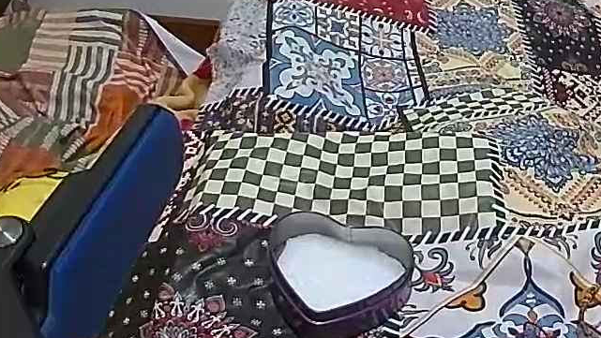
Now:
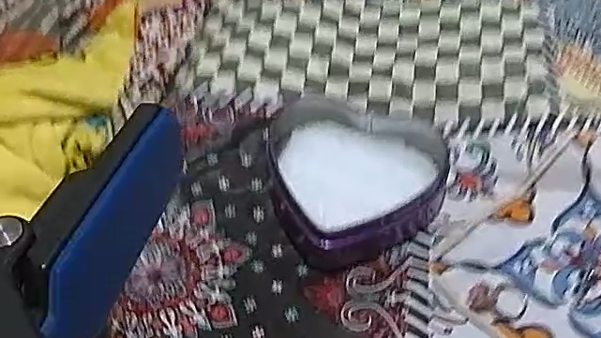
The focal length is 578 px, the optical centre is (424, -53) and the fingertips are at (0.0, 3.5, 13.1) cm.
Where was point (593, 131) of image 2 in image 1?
[533, 237]
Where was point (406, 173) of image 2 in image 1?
[380, 271]
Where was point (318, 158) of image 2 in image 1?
[309, 260]
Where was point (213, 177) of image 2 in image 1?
[222, 275]
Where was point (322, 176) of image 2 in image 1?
[312, 273]
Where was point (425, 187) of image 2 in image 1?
[395, 280]
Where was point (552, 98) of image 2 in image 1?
[498, 213]
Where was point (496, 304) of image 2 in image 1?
out of view
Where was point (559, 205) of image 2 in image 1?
[505, 296]
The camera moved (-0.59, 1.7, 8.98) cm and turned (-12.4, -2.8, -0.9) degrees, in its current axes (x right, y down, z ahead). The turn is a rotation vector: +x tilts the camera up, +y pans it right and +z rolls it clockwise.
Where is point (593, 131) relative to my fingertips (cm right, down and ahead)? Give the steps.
Match in image 1: (533, 237)
Lens distortion: large, but it mostly cancels out here
With the camera's turn undone = (533, 237) rotated by (12.4, 2.8, 0.9) degrees = (550, 97)
Shift in x = 550 - 593 = -43 px
Pixels from centre = 550 - 424 = 126 px
Depth = (focal length · move right - pixels from centre · move ahead) / shift = (578 · (-0.59) - 126 · 8.98) / (-43) = (-341.02 - 1131.48) / (-43) = -1472.5 / (-43) = 34.2 cm
Right of the camera ≈ 10.7 cm
Down from the camera ≈ 11.7 cm
Offset = (right, down, depth) - fingertips = (10.7, 11.7, 34.2) - (0.0, 3.5, 13.1) = (10.7, 8.2, 21.1) cm
Between the fingers? no
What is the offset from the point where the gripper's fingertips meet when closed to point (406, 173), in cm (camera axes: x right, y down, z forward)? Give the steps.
Match in image 1: (380, 271)
Lens distortion: too large to triangulate
Depth by eye ≈ 29.6 cm
Right of the camera ≈ -1.0 cm
Down from the camera ≈ 12.3 cm
Offset = (right, down, depth) - fingertips = (-1.0, 12.3, 29.6) - (0.0, 3.5, 13.1) = (-1.0, 8.8, 16.5) cm
Between the fingers? no
